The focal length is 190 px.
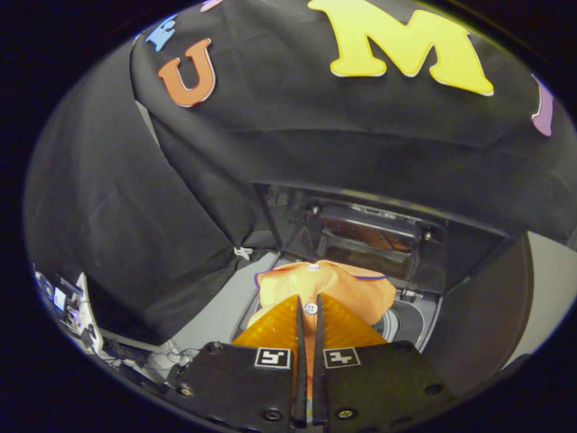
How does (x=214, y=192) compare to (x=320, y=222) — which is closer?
(x=320, y=222)

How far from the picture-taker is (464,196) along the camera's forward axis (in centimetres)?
37.5

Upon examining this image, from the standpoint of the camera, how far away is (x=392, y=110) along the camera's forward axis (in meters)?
0.33

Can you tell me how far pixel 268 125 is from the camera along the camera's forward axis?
0.52 m

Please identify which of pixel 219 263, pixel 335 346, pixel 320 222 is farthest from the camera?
pixel 219 263

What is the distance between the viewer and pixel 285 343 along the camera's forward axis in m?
0.08

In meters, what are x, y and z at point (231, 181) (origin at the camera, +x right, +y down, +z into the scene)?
(-0.273, -0.187, 0.882)

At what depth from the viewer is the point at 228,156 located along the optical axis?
71.0cm

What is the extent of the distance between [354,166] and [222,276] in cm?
124.9

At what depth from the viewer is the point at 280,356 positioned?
6.3 centimetres

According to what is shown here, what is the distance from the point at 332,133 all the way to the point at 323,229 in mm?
320

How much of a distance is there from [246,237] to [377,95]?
3.806 ft

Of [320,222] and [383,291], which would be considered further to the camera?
[320,222]

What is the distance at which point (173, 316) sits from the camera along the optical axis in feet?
3.53

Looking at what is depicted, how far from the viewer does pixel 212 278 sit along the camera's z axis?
1281mm

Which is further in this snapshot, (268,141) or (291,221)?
(268,141)

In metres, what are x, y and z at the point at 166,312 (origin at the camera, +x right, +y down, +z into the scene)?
(-0.944, 0.795, 1.035)

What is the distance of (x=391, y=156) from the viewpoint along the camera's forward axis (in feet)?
1.40

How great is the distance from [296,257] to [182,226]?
0.84m

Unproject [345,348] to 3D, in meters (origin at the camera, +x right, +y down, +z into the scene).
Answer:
(0.024, 0.071, 0.066)

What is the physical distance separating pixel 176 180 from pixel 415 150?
0.99m

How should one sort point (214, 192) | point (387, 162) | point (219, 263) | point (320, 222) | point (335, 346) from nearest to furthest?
point (335, 346)
point (320, 222)
point (387, 162)
point (214, 192)
point (219, 263)

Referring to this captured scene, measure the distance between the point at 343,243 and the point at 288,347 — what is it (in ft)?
0.84
